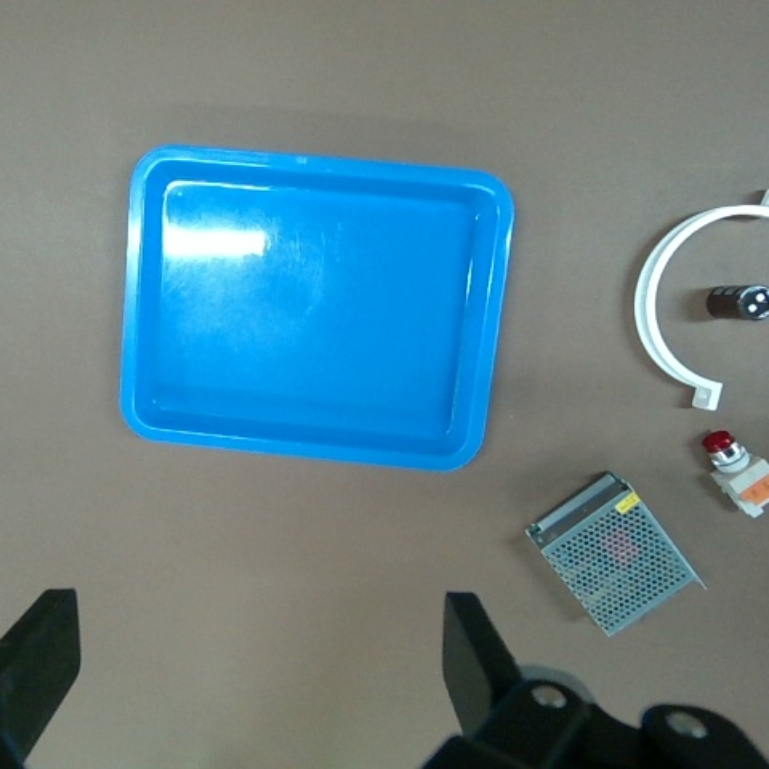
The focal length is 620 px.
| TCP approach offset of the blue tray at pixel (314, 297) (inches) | 16.7 |
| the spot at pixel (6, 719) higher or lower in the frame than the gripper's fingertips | lower |
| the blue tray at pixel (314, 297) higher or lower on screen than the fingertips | higher |
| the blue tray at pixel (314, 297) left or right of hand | right |
